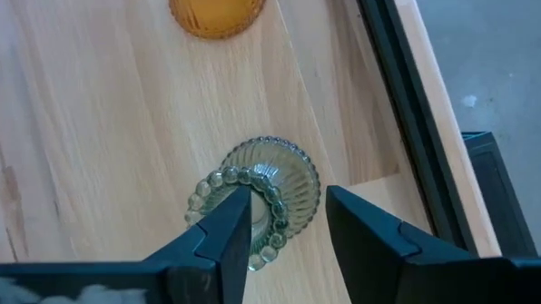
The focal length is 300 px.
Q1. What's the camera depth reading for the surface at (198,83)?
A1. 20.3 centimetres

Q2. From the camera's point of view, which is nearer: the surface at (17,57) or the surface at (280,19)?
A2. the surface at (280,19)

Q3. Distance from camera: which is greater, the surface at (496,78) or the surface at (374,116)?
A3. the surface at (496,78)

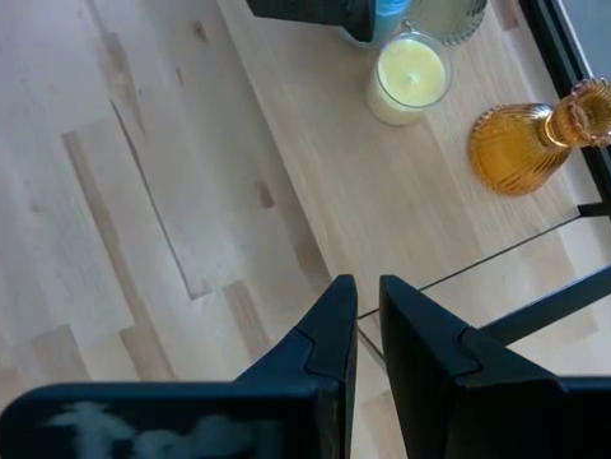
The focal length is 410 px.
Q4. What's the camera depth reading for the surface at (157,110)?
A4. 33.3 centimetres

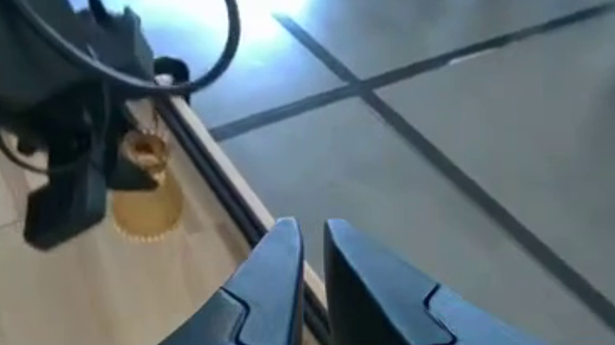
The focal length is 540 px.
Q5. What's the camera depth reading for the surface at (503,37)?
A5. 268.5 centimetres

